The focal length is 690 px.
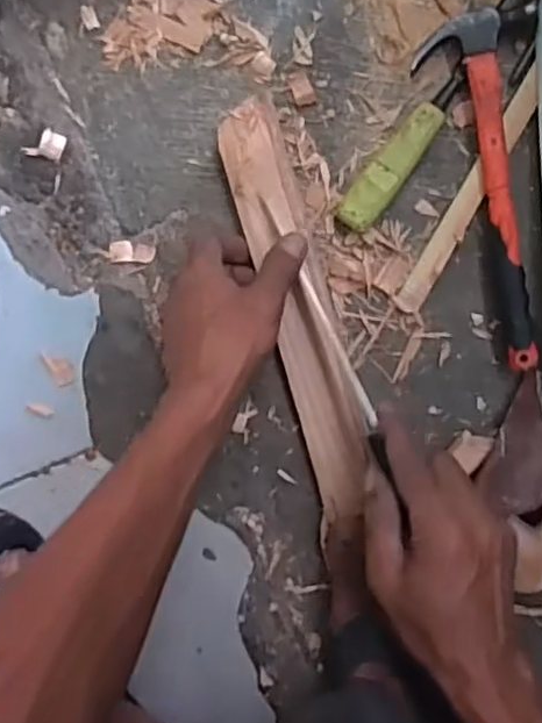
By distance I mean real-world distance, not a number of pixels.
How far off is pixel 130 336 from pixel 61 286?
0.069 metres

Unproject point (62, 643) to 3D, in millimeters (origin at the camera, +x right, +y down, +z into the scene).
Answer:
(-86, 116, 352)

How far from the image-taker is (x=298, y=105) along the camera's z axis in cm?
50.5

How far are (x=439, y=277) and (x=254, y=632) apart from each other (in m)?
0.312

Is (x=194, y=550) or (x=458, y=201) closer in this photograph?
(x=458, y=201)

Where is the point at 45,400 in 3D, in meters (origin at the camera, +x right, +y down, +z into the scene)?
(-0.168, 0.022, 0.588)

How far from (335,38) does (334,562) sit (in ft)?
1.285

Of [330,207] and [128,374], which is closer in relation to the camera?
[330,207]

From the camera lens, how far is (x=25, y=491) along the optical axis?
1.976ft

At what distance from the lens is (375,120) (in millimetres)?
503

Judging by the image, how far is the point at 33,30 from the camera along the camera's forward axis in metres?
0.539

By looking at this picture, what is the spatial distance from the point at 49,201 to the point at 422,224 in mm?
295

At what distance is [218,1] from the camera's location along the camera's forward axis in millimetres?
501

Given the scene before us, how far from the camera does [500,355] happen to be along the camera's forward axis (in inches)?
20.39

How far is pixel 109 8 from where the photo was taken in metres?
0.527

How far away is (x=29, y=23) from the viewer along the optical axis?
0.538m

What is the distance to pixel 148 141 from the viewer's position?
540mm

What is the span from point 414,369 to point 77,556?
0.272 meters

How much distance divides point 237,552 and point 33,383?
8.10 inches

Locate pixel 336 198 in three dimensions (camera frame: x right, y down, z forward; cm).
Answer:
(5.1, -12.6, 51.5)
